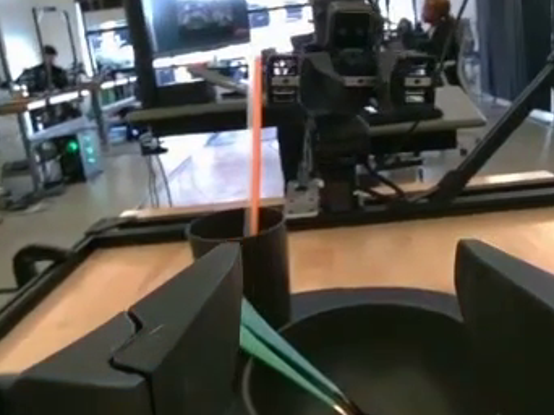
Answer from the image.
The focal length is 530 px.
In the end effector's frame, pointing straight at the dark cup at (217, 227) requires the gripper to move down.
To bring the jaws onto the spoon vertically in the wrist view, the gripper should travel 6 inches down.
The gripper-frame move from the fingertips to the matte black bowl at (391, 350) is 2 inches right, 7 inches down and 8 inches forward.
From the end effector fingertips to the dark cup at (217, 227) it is 14 inches.
